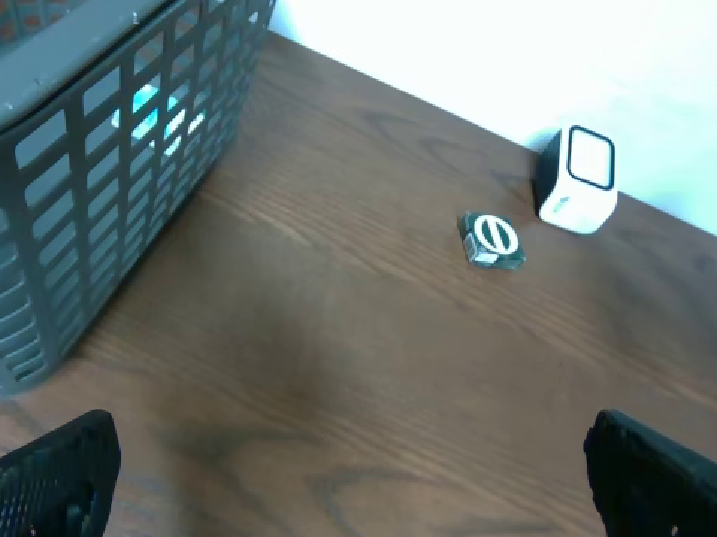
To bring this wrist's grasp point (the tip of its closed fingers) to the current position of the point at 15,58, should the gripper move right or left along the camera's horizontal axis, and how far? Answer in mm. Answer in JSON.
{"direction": "left", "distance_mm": 104}

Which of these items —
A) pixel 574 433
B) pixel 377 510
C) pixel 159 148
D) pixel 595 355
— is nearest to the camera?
pixel 159 148

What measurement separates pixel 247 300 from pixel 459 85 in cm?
45.7

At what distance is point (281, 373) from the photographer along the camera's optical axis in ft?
1.33

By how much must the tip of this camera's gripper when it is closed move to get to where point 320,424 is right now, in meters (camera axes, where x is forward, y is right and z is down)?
(0.296, -0.028, 0.092)

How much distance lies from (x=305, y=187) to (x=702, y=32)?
50.6 centimetres

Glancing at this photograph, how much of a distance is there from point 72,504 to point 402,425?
0.35m

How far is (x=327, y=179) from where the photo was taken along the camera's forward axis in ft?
1.81

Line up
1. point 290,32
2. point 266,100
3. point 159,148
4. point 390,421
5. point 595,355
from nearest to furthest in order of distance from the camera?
point 159,148, point 390,421, point 595,355, point 266,100, point 290,32

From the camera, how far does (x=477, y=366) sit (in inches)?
18.70

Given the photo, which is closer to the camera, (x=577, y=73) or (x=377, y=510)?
(x=377, y=510)

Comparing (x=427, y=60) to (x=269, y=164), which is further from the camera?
(x=427, y=60)

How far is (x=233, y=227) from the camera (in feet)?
1.55

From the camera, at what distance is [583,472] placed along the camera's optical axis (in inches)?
17.60

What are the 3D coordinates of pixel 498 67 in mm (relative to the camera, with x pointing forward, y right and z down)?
(660, 190, -273)

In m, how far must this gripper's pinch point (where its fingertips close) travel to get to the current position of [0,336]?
0.24

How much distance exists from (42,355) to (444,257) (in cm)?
38.9

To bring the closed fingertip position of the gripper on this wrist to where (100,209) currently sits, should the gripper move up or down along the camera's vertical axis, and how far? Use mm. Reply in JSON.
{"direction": "up", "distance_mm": 67}

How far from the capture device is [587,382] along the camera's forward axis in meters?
0.51

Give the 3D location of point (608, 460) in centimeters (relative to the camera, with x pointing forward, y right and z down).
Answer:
(8.5, 4.4, 3.4)

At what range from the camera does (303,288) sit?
45.9cm

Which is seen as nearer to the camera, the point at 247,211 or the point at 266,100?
the point at 247,211

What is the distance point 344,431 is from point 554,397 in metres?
0.23

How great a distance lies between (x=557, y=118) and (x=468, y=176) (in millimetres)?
172

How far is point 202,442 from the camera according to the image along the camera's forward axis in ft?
1.16

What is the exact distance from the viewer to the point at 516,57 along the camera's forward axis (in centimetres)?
64.4

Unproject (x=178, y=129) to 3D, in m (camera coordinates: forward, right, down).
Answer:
(0.312, -0.117, -0.091)
